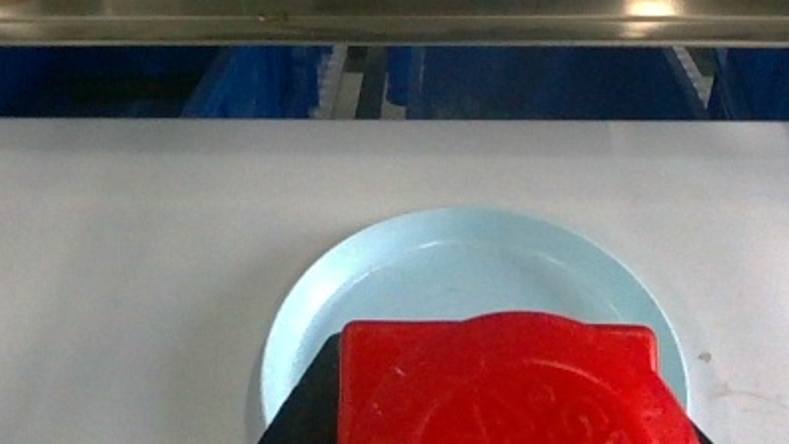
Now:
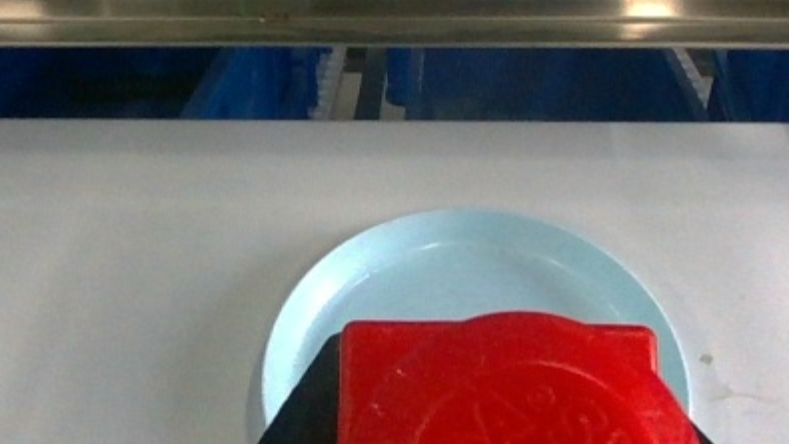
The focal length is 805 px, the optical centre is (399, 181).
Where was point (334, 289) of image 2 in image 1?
[333, 287]
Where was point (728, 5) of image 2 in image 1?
[727, 3]
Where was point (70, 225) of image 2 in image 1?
[71, 223]
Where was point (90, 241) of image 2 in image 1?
[91, 239]
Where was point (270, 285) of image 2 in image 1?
[270, 283]
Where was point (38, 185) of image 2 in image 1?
[39, 184]
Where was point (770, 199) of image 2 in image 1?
[769, 197]
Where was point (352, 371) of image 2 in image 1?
on the gripper
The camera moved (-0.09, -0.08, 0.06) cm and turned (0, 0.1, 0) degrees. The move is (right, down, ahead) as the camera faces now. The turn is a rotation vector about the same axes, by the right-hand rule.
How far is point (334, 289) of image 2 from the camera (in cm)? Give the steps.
Same point in image 1: (333, 287)
Lens distortion: small
Without the rotation = (333, 287) rotated by (0, -0.1, 0) degrees = (332, 287)
Disparity in x = 332 - 334 = -2 px, too small to triangulate
Depth by eye ≈ 39.0 cm
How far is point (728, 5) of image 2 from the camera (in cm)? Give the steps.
Same point in image 1: (727, 3)
Lens distortion: small
Without the rotation = (727, 3) rotated by (0, -0.1, 0) degrees = (725, 3)
Disparity in x = 725 - 728 = -3 px, too small to triangulate
Depth by eye ≈ 40.4 cm
